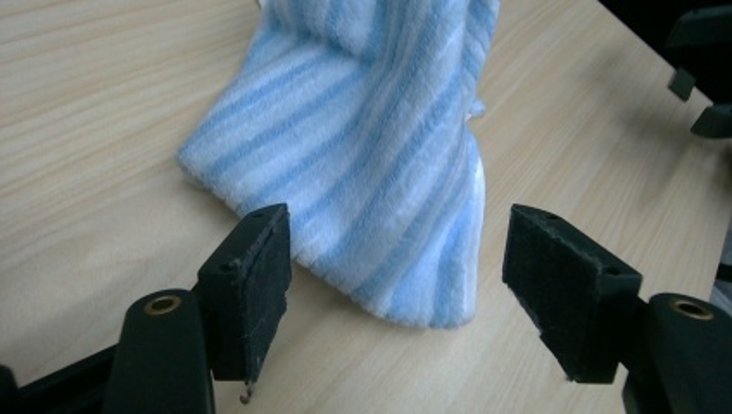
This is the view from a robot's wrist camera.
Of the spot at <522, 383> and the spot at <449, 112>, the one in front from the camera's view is the spot at <449, 112>.
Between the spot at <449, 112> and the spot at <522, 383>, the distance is 13.0 centimetres.
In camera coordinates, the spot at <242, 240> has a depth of 7.9 centimetres.
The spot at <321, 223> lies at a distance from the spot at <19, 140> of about 12.7 centimetres.
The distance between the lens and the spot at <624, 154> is 28.3 centimetres.
